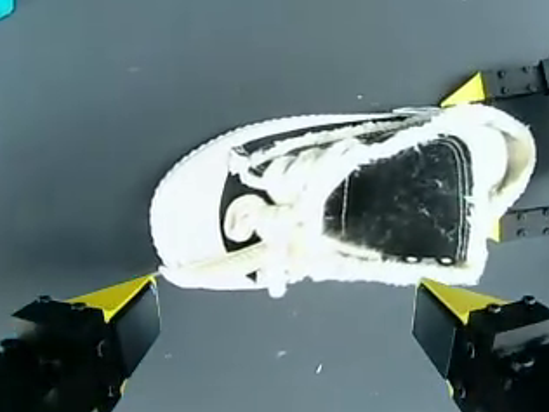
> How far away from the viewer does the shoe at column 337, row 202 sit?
approx. 17.2 centimetres
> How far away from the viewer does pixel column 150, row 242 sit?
approx. 24.4 centimetres
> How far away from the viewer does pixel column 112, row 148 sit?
approx. 23.4 centimetres
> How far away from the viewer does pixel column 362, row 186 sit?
approx. 16.8 centimetres
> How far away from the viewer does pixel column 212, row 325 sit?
approx. 25.7 centimetres
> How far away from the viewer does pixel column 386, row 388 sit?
approx. 28.0 centimetres
